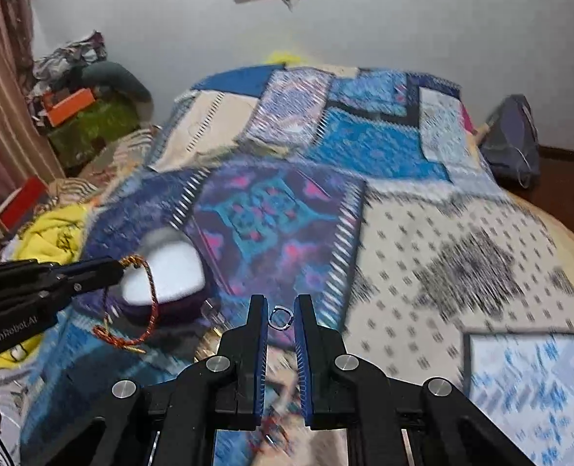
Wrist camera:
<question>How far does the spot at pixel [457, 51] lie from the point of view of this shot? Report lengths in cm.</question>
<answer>I'd say 107.7 cm.</answer>
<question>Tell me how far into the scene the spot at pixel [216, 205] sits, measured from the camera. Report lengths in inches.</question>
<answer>Roughly 13.8 in.</answer>
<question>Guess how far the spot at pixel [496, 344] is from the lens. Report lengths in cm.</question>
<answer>I'd estimate 15.1 cm.</answer>
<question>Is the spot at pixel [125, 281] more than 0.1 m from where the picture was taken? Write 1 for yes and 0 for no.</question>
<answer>1</answer>
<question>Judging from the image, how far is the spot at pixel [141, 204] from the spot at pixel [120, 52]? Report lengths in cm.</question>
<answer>Straight line: 169.4 cm.</answer>
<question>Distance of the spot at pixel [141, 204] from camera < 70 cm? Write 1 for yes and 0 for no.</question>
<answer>1</answer>
